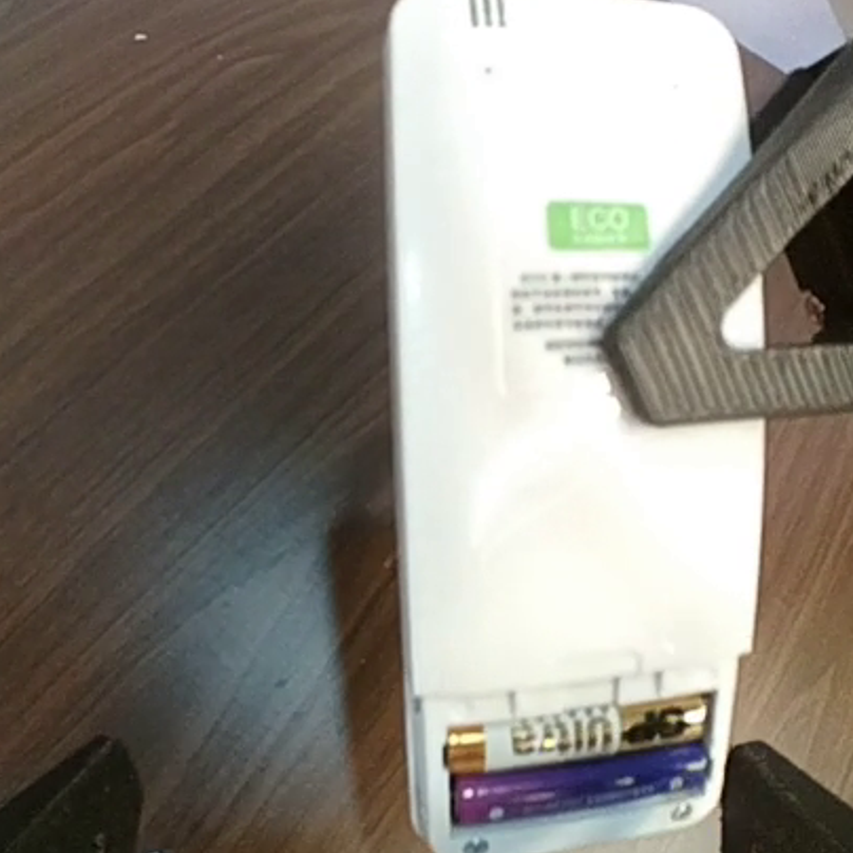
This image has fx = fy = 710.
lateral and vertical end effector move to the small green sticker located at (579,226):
Right 2.0 centimetres and up 7.3 centimetres.
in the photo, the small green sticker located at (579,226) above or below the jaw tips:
Above.
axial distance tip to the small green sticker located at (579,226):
3.1 centimetres.
